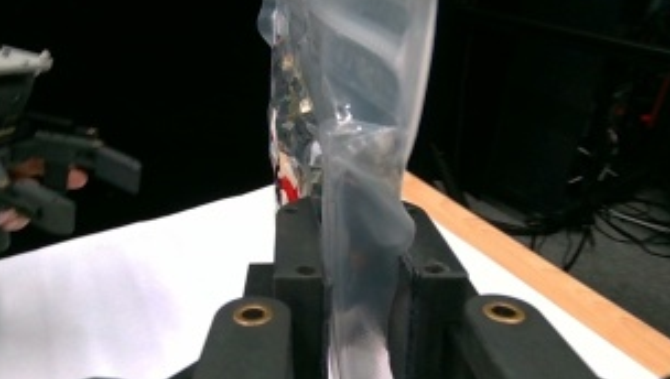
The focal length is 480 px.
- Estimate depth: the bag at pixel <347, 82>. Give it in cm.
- ~8.2 cm
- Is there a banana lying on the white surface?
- No, there isn't.
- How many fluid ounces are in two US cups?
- Two US cups hold 16 US fluid ounces.
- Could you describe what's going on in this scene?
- A black gripper is holding some translucent, shiny plastic packaging upright above a white surface with a wooden edge. Another gripper-like device is visible on the left, with fingers showing behind it. The background is mostly dark, with tangled cables on the right.
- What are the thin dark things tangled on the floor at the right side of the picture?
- Cables
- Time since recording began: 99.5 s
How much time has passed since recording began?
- 99.5 seconds have passed since recording began.
